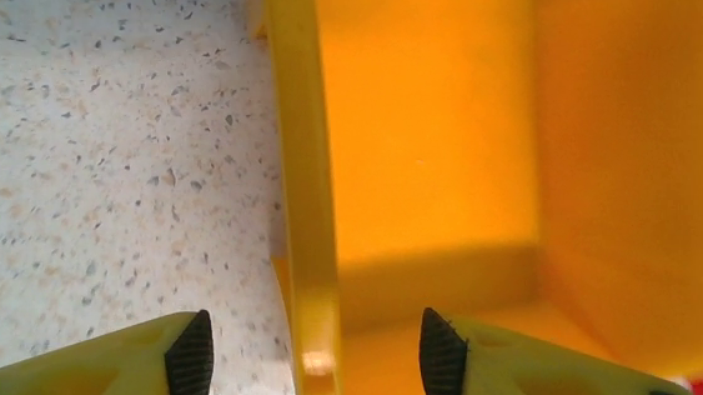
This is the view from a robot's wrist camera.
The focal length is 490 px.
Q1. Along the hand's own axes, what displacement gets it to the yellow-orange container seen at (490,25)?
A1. 6.3 centimeters right, then 3.5 centimeters up, then 11.7 centimeters forward

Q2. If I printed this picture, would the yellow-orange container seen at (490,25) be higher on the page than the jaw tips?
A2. yes

